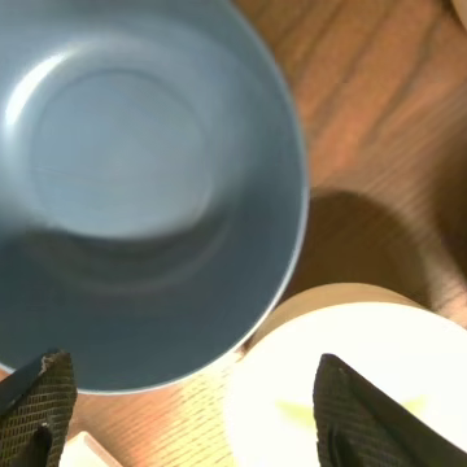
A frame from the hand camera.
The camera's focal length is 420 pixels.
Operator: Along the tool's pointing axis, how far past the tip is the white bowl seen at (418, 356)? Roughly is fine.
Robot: 3 in
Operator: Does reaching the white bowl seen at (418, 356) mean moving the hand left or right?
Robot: right
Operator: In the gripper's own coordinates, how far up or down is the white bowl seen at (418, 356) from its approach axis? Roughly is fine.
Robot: down: 3 in
